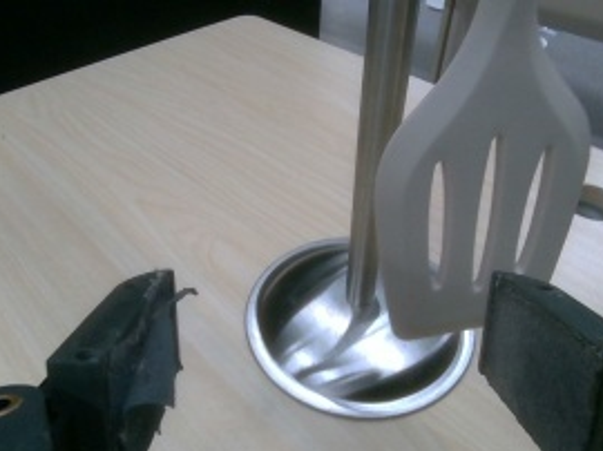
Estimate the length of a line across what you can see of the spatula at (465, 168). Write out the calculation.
Physical size ≈ 7.1 cm
Edges: (378, 168), (584, 168)
Apparent size = 584 - 378 = 206 px
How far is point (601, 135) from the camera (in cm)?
158.3
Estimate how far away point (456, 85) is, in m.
0.145
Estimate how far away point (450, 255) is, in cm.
17.2
